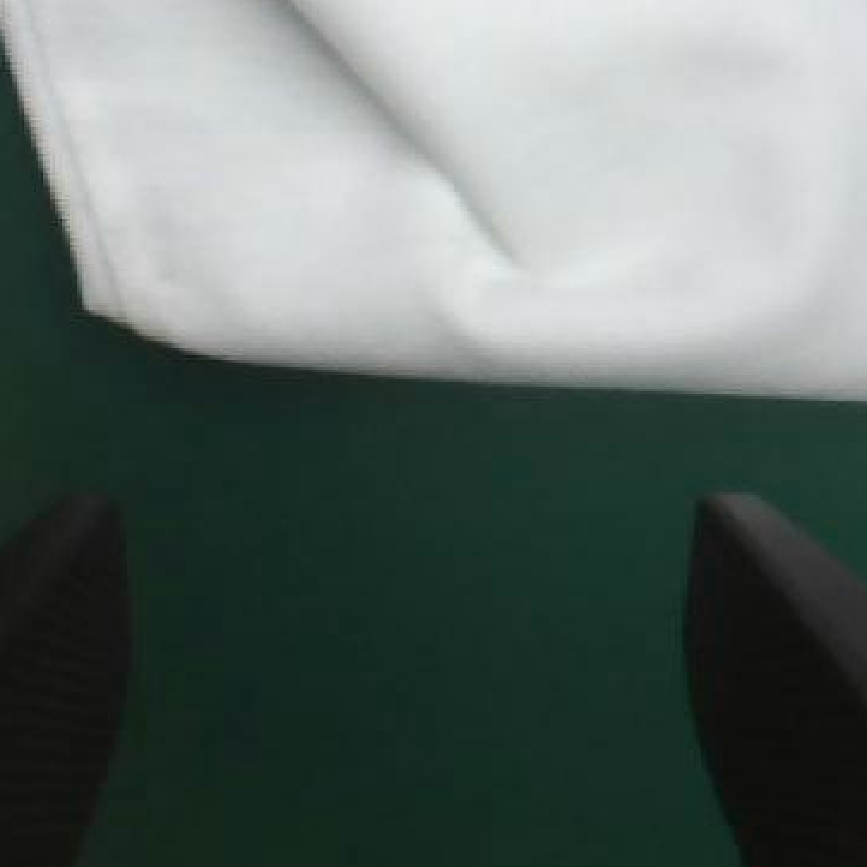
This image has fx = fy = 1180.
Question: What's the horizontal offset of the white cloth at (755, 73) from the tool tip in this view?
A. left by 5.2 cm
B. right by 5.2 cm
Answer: B.

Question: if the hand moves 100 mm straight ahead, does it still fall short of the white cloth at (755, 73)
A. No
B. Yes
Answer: A.

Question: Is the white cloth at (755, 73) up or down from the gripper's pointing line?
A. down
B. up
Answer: B.

